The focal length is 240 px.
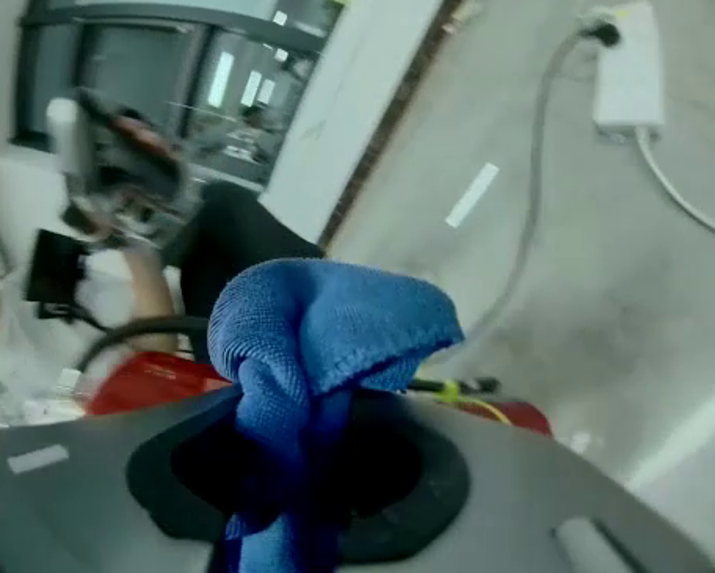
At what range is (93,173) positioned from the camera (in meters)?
0.10

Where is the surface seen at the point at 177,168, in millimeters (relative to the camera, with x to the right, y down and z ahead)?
(-152, -103, 153)

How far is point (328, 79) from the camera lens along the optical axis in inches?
28.17

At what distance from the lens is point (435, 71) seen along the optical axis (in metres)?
0.72

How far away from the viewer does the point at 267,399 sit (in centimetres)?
6.8

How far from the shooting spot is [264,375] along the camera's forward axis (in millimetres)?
69

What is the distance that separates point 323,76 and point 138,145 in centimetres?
90.7

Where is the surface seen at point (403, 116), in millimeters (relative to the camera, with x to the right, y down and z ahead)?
(214, -672, 842)

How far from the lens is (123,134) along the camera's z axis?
0.11 meters

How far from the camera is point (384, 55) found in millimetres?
682

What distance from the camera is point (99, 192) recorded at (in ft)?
0.37

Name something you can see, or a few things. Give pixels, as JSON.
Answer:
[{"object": "cloth", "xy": [314, 344]}]
